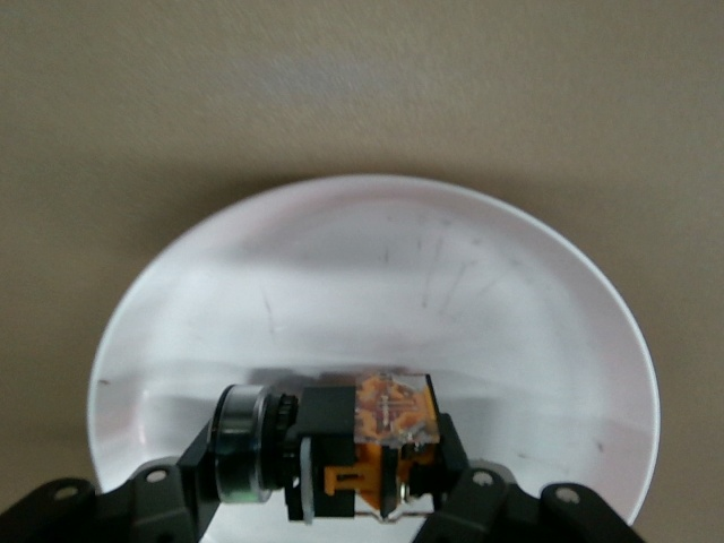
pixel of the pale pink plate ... 453,283
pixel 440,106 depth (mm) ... 128
